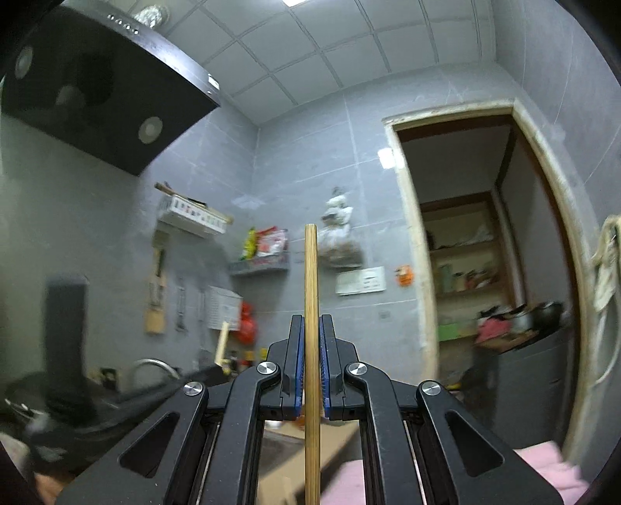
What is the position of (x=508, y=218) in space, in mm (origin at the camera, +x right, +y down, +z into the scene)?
(1645, -331, 1424)

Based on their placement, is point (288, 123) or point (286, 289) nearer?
point (286, 289)

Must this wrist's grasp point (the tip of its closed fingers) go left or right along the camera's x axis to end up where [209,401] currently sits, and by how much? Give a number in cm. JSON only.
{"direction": "left", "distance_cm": 3.5}

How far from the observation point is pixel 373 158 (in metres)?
0.931

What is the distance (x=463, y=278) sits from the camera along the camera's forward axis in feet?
5.687

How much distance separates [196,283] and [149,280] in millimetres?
204

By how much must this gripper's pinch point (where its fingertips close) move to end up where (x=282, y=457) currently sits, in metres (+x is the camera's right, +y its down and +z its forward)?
(-0.067, 0.465, 0.320)

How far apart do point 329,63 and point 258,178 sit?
2.473 ft

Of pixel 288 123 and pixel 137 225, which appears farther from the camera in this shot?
pixel 288 123

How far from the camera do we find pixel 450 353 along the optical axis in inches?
63.48

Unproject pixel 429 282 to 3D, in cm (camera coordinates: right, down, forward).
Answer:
(42.3, 8.2, 75.3)

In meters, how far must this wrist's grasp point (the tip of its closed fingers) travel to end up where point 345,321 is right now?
0.735

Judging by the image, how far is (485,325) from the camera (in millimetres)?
1368

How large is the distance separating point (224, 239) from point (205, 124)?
23.47 inches

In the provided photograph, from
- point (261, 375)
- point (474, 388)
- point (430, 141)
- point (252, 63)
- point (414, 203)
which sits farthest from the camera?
point (430, 141)

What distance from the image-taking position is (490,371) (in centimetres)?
85.4

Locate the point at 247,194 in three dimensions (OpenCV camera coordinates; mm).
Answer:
(-319, -339, 1199)

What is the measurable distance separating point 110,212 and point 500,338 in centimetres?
189.5

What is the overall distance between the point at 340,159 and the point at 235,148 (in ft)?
1.888

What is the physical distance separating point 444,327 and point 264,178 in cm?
167.2

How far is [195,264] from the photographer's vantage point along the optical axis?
2.787 feet

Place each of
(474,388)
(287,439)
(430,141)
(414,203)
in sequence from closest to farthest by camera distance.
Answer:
(287,439) → (414,203) → (474,388) → (430,141)

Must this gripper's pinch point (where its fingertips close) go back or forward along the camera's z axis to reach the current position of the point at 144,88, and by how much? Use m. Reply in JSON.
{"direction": "forward", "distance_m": 0.217}

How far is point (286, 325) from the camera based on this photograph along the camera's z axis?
93.7 centimetres

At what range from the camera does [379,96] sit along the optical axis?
3.236 ft

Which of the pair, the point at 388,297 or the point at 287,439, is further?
the point at 388,297

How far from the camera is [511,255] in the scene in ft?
4.689
